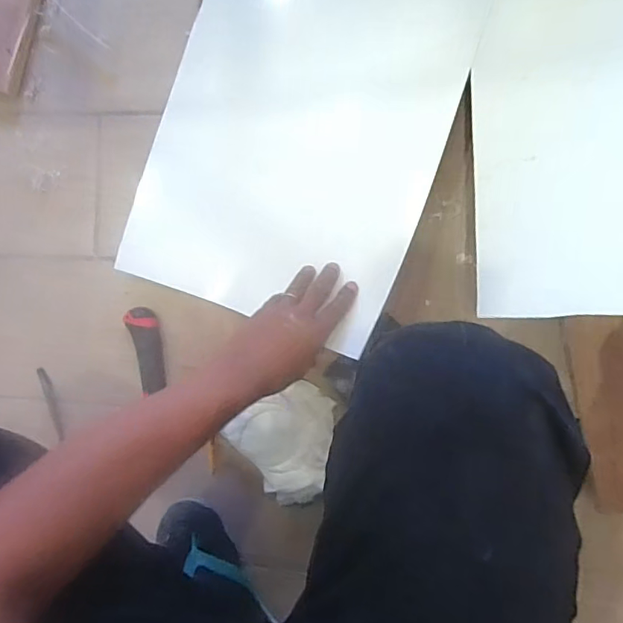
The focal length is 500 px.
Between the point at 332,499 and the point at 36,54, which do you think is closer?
the point at 332,499

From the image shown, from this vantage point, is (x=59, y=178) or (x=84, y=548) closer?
(x=84, y=548)

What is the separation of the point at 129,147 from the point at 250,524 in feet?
1.76

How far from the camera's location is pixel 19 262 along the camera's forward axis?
2.180ft

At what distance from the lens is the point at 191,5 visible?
2.081 ft

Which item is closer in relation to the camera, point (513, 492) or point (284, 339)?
point (513, 492)

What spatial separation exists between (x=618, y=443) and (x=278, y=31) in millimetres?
646

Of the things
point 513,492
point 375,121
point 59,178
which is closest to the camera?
point 513,492

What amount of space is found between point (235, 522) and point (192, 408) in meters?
0.34

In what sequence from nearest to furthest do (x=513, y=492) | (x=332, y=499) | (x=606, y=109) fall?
(x=513, y=492) < (x=332, y=499) < (x=606, y=109)

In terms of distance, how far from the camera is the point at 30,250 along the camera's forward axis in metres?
0.67

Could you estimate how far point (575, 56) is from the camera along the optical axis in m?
0.51

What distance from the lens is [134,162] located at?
65.8 centimetres

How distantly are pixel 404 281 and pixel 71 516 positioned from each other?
44.2cm

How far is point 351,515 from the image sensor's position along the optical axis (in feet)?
1.10

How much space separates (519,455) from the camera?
11.80 inches

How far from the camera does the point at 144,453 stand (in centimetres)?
36.4

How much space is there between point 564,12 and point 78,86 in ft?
2.00

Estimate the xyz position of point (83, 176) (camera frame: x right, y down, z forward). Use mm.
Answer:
(-317, -188, 663)

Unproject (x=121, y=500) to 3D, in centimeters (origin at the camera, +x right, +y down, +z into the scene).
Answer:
(-13.1, 12.8, 34.9)

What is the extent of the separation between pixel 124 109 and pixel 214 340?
0.34 metres

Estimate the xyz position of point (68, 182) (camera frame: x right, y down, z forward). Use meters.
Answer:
(-0.339, -0.181, 0.665)

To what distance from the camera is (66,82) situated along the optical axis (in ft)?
2.13
